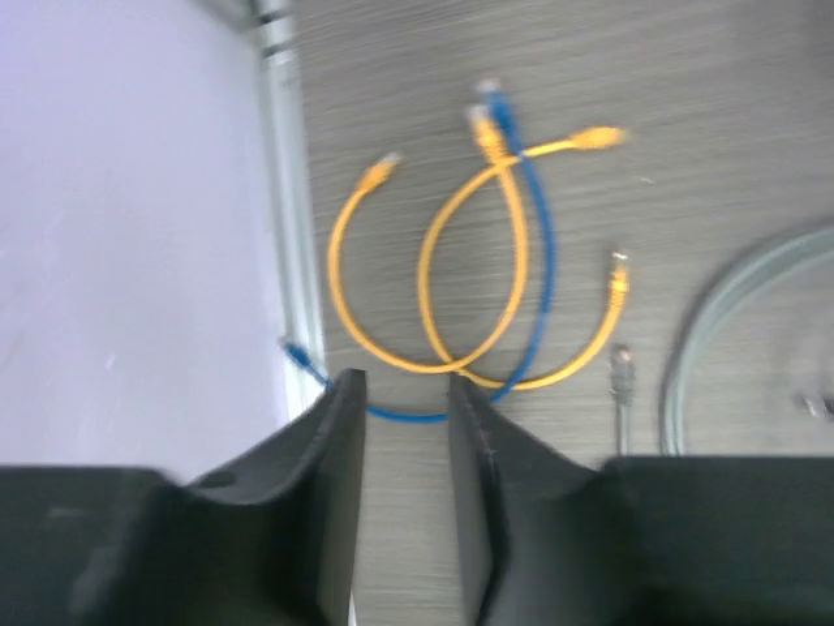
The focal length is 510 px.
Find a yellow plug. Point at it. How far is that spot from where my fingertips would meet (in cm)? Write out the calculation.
Where the fingertips would meet: pixel (406, 378), depth ≈ 14.9 cm
Yellow plug: pixel (488, 137), depth ≈ 40.2 cm
Forward = object depth − fingertip depth = 40.2 − 14.9 = 25.3 cm
Right of the fingertips ≈ 5.8 cm
Down from the fingertips ≈ -15.8 cm
Distance = √(forward² + right² + down²) = √(25.3² + 5.8² + (-15.8)²) = 30.4 cm
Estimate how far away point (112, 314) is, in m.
0.330
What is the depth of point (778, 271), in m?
0.361
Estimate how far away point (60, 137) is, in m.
0.303
